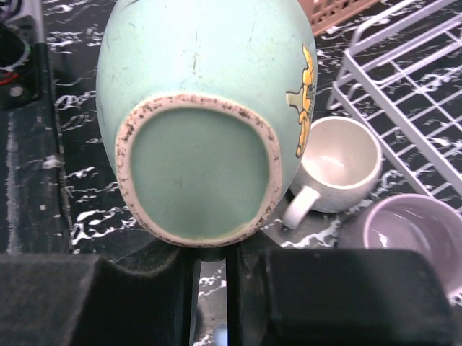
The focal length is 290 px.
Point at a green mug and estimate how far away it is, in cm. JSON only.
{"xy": [206, 82], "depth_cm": 6.3}
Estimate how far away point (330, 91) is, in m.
0.396
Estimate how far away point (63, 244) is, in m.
0.370
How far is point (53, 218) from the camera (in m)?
0.385
